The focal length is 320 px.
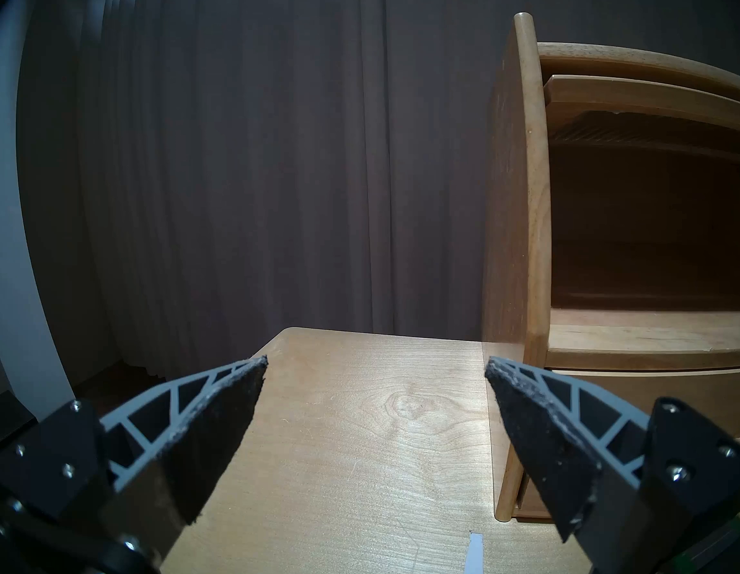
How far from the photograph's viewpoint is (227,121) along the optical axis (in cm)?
111.7

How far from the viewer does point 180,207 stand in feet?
4.203

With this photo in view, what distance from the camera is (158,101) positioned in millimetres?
1190

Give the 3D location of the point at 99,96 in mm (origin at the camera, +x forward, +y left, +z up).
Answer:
(1261, 1361, 936)

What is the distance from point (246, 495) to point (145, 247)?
151.7 centimetres

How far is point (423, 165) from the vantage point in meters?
0.976

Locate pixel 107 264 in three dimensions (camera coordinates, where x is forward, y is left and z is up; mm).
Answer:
(1510, 1390, 110)

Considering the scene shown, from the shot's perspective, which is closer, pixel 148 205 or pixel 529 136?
pixel 529 136

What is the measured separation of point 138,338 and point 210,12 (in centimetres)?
161.1

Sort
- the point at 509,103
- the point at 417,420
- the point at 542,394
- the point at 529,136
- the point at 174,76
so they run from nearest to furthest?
the point at 542,394 → the point at 529,136 → the point at 509,103 → the point at 417,420 → the point at 174,76

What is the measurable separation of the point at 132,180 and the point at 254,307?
844 mm

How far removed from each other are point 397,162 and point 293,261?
531 millimetres

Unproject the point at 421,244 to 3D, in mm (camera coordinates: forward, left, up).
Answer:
(1047, -174, 143)

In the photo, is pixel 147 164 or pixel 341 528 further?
pixel 147 164

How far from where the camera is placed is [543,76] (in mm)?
206

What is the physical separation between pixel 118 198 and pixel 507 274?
1.795 meters

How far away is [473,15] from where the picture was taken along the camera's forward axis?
81.4cm

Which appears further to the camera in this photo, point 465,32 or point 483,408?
point 465,32

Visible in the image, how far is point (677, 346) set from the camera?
0.580 feet

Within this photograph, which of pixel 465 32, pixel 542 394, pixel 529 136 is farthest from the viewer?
pixel 465 32

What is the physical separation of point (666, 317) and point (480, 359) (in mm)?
282

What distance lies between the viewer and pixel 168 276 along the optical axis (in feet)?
4.581

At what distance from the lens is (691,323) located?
20.2 centimetres
